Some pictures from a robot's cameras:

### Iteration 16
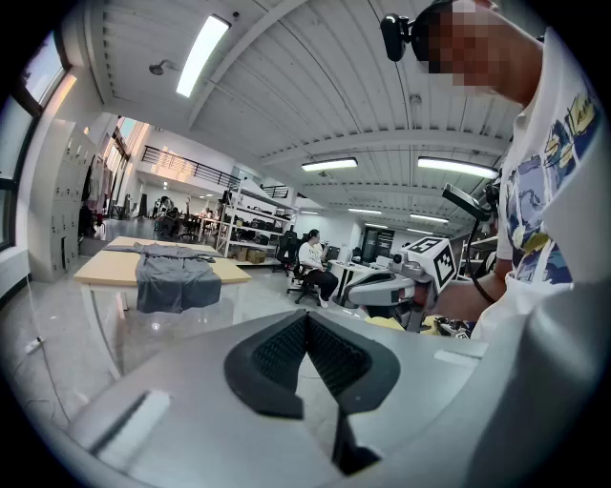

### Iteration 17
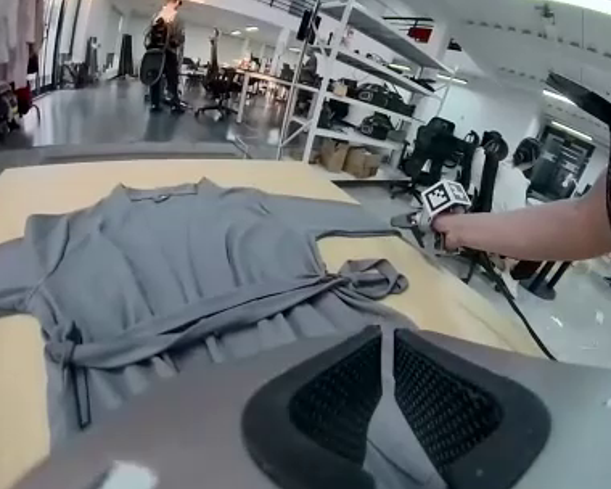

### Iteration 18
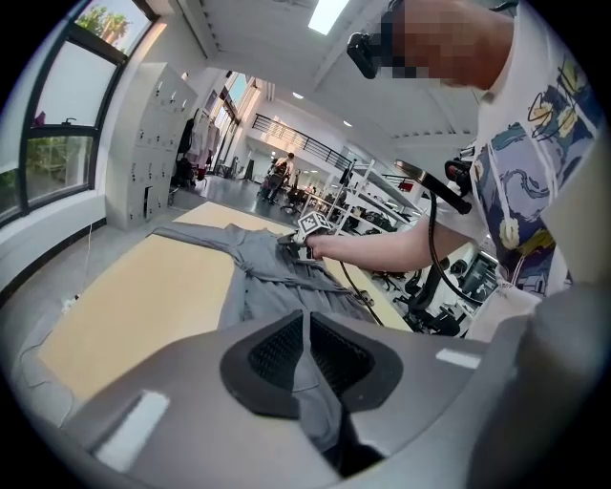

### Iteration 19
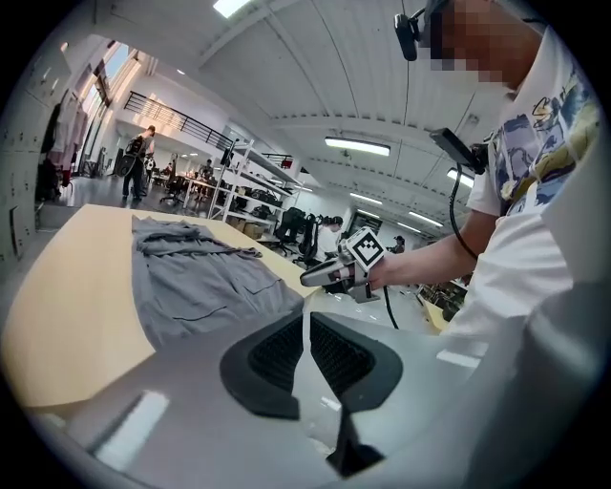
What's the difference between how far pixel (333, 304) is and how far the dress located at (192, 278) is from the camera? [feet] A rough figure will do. 6ft.
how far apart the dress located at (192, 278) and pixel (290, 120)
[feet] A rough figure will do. 11ft.
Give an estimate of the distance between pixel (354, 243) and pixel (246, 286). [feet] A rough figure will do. 1ft.
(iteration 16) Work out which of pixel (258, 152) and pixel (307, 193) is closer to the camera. Pixel (258, 152).
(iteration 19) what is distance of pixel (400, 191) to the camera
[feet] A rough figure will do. 12ft.
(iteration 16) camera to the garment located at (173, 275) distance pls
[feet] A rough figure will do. 2ft.
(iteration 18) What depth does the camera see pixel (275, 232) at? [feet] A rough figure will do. 3ft.
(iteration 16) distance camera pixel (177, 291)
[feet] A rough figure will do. 2ft.
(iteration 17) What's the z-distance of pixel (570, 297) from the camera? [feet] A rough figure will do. 5ft.
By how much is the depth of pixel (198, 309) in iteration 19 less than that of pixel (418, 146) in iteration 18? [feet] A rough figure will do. 5ft.
